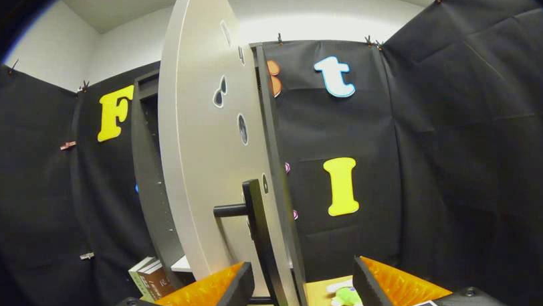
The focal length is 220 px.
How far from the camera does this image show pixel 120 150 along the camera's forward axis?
3.134 feet

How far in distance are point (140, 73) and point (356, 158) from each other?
1.345 metres

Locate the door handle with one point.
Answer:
(265, 244)

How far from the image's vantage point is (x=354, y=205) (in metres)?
1.036

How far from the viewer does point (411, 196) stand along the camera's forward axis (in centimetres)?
95.2

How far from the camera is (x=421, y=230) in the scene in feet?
2.910

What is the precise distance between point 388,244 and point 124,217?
1422 mm

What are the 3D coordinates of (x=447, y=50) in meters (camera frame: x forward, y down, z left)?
(0.632, -0.560, -0.750)

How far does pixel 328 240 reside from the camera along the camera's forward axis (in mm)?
1019

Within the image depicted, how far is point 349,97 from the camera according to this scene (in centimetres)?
108.9

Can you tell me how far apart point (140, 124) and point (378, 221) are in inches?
46.23

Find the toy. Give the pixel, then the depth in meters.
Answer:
(348, 296), 0.555 meters

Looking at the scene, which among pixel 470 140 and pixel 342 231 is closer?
pixel 470 140

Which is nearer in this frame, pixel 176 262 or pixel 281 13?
pixel 176 262

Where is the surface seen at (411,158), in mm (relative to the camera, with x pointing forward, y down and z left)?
(970, 18, -720)

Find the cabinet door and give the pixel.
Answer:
(200, 143)

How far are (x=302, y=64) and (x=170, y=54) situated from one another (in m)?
1.098

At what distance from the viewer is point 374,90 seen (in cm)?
108.2

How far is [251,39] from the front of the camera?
1.149 metres
